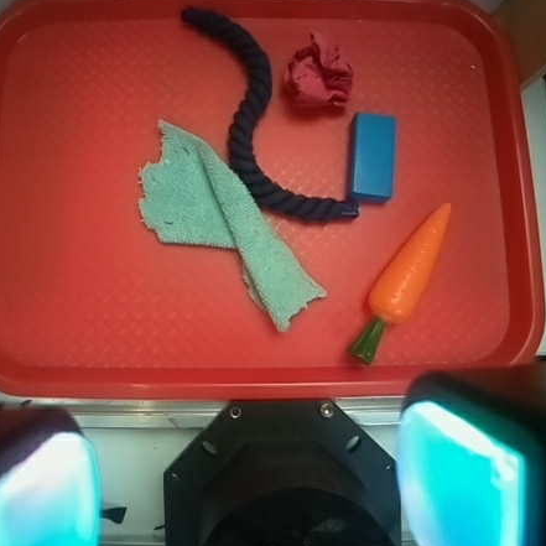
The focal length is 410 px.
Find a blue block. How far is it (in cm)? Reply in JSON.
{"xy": [372, 156], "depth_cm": 30.4}
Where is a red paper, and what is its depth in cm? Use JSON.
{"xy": [318, 76], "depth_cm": 30.2}
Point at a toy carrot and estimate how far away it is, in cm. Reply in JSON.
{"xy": [407, 276], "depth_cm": 29.0}
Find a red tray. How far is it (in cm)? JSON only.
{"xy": [14, 151], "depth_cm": 31.1}
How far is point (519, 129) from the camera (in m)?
0.30
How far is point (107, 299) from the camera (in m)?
0.30
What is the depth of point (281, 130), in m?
0.32
